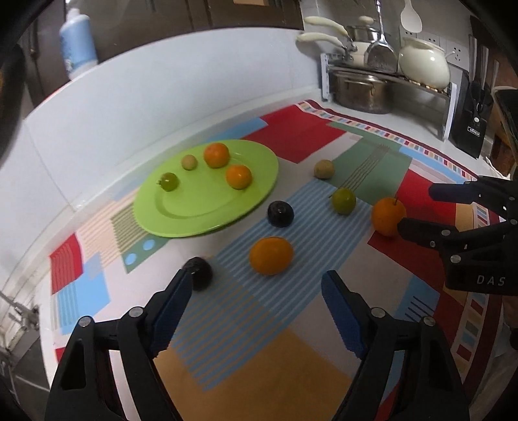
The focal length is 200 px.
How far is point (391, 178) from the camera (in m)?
0.235
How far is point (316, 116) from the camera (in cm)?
42.1
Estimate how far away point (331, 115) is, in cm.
42.3
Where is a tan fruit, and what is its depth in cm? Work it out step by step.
Location: (323, 168)
Endpoints: (324, 159), (324, 180)
Size in the image = 180 - 159 = 21 px
Physical size ~ 2.7 cm
Distance = focal length * physical size / size in the image = 200 * 2.7 / 21 = 25.7 cm
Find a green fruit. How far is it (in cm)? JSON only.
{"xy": [343, 200], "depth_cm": 19.3}
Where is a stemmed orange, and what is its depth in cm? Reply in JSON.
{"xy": [388, 216], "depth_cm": 15.8}
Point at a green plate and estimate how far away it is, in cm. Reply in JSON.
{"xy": [168, 213], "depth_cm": 24.1}
